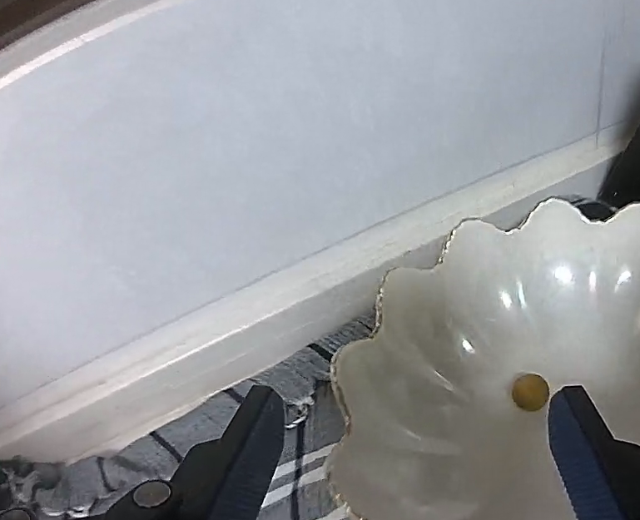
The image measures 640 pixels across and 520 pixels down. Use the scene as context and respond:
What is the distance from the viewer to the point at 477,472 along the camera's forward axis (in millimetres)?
254

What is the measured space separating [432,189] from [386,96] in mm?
85

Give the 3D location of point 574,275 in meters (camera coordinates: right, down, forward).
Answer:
(0.164, 0.010, 0.302)

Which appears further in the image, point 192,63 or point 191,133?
point 191,133

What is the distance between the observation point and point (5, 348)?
288 mm

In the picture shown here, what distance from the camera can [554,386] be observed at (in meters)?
0.279

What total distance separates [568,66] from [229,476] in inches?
14.19

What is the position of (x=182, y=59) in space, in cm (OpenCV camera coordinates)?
(-7.2, -9.9, 23.8)

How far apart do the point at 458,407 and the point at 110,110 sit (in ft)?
0.831

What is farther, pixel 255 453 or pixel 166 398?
pixel 166 398

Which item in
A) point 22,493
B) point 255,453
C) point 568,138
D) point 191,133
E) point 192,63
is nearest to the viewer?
point 255,453

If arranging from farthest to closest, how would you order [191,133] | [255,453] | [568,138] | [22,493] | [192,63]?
[568,138]
[22,493]
[191,133]
[192,63]
[255,453]

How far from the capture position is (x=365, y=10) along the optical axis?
25.6 centimetres

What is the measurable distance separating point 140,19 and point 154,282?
157 millimetres

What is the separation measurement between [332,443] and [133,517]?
0.242 meters

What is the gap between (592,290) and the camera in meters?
0.298

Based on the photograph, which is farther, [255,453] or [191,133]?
[191,133]

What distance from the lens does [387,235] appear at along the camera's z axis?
1.152 ft

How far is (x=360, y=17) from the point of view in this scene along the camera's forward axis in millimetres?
257

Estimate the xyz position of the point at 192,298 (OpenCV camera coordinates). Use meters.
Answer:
(-0.084, 0.024, 0.327)

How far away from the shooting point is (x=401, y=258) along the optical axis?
1.153 ft

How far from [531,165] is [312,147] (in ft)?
0.602

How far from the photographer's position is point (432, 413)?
280 mm
